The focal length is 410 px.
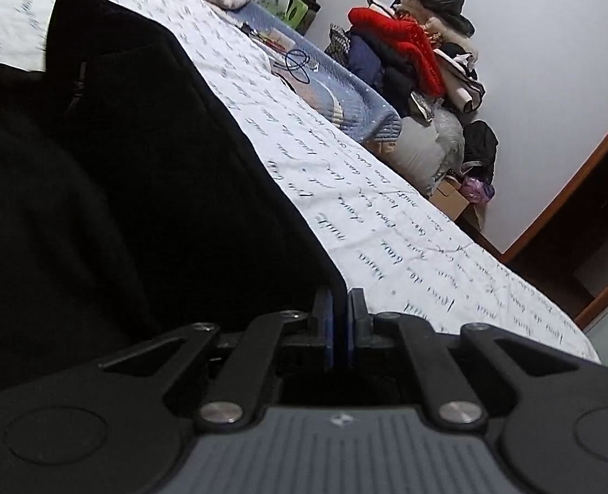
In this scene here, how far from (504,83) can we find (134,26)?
8.907 feet

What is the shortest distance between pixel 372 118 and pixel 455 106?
1252mm

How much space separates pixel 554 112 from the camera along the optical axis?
7.268ft

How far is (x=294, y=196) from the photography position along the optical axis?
0.479m

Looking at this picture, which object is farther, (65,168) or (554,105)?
(554,105)

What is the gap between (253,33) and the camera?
3.971ft

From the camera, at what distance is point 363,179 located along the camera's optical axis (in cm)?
65.6

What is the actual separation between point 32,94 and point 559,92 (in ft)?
9.257

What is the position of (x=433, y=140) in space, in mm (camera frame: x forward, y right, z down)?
(2173, 731, -595)

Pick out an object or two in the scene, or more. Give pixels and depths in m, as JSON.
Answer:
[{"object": "black pants", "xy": [107, 189], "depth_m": 0.246}]

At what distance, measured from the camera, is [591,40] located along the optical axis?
1.937 m

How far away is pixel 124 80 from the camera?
0.232 metres

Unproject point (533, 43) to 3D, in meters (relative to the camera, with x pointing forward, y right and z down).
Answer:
(2.150, 1.509, -1.327)

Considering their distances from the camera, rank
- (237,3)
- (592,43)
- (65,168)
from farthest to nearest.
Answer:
(592,43) → (237,3) → (65,168)

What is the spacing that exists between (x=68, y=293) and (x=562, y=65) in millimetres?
2888

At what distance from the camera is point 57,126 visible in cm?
26.2

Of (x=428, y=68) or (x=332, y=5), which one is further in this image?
(x=332, y=5)

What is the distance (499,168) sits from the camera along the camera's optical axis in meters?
2.499
